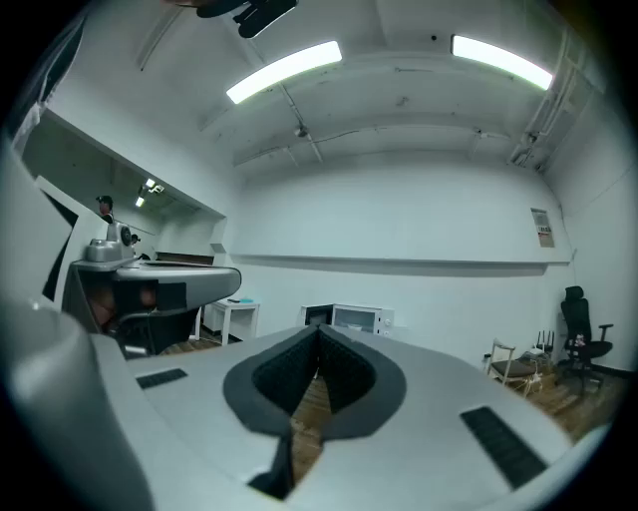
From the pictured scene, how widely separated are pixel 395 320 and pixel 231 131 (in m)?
3.509

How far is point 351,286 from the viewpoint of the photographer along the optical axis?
168.9cm

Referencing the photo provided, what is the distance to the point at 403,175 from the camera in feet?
5.347

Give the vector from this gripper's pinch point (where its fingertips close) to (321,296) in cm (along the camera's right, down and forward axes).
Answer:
(4.2, 47.1, 167.5)

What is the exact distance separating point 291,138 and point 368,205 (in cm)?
149.5

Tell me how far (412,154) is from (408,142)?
0.567 ft

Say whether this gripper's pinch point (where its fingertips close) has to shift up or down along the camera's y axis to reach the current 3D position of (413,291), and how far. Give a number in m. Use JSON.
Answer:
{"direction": "down", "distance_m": 0.357}

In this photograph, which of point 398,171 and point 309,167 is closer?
point 398,171

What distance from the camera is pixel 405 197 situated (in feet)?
5.124

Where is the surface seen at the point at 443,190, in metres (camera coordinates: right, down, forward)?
(1.480, -0.756, 1.409)

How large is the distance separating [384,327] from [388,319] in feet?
0.185

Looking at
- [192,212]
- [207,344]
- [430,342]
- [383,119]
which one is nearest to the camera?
[430,342]

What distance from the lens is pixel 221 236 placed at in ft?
7.562

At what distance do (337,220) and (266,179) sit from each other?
1670 millimetres

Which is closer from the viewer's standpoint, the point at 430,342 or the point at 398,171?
the point at 430,342

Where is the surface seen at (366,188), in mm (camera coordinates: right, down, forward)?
(603, -829, 1766)

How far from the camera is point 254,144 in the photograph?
211.0cm

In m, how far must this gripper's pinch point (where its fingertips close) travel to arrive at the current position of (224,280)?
0.076

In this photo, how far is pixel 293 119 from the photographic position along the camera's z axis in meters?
1.665

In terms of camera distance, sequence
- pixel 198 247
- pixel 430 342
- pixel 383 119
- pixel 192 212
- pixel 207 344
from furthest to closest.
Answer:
pixel 192 212, pixel 198 247, pixel 207 344, pixel 383 119, pixel 430 342

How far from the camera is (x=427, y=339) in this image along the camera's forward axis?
124.8 centimetres

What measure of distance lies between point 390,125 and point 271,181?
79.17 inches

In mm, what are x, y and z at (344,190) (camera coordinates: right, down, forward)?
(338, -834, 1870)

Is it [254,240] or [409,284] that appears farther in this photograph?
[254,240]

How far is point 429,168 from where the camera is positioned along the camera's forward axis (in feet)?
4.996

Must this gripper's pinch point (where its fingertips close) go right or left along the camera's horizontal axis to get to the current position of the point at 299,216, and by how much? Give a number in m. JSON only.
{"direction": "left", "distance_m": 0.254}

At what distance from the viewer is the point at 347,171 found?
193.5 centimetres
